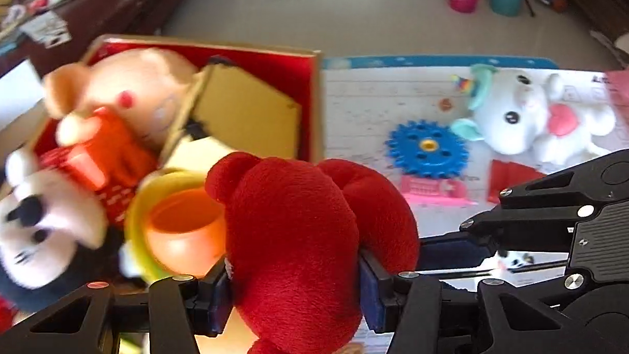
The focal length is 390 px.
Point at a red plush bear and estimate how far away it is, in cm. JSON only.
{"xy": [303, 247], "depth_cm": 11.7}
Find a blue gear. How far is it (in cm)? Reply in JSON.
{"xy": [427, 147], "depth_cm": 54.4}
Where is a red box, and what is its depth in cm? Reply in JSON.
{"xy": [266, 60], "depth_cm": 39.4}
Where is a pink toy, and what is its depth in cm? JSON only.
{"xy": [433, 189], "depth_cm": 49.6}
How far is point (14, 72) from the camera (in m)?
0.623
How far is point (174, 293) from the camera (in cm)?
9.2
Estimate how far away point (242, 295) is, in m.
0.120
